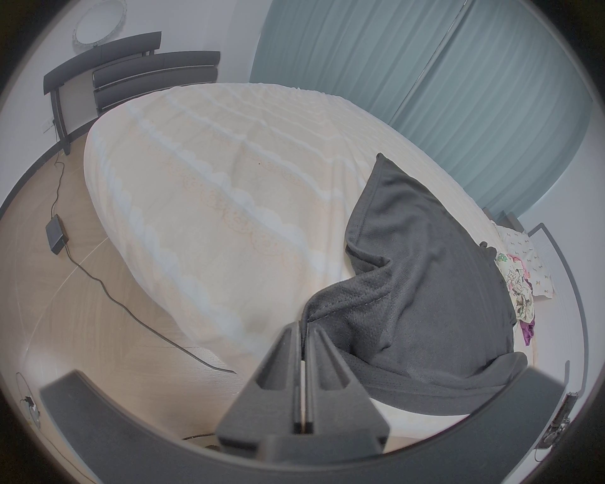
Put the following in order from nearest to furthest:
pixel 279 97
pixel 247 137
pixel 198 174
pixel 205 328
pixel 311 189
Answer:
pixel 205 328 → pixel 198 174 → pixel 311 189 → pixel 247 137 → pixel 279 97

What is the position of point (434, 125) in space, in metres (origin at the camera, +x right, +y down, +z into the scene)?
(1.122, -0.989, 0.949)

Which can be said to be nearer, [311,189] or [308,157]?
[311,189]

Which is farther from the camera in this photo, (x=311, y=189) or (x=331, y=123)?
(x=331, y=123)

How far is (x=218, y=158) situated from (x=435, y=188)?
569 millimetres

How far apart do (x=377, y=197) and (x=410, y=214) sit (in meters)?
0.059

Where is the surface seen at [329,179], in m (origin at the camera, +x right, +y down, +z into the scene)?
(0.034, -0.077, 0.191)

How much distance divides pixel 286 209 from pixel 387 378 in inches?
6.21

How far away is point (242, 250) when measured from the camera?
0.110 meters

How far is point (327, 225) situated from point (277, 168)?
8.6 centimetres

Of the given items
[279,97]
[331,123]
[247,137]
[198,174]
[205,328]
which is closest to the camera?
[205,328]

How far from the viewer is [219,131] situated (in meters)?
0.182

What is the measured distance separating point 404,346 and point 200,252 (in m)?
0.171

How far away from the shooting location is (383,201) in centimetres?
19.3

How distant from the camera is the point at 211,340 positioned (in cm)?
9.3

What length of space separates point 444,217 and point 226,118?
0.429m

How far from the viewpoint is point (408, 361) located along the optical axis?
3.88 inches

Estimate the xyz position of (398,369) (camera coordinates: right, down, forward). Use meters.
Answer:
(0.074, 0.097, 0.094)

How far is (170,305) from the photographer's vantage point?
99mm

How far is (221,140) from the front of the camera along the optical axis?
0.560ft

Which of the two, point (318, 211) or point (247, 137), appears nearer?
point (318, 211)

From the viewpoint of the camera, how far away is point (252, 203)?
0.434ft

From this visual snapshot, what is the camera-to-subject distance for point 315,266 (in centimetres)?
12.0
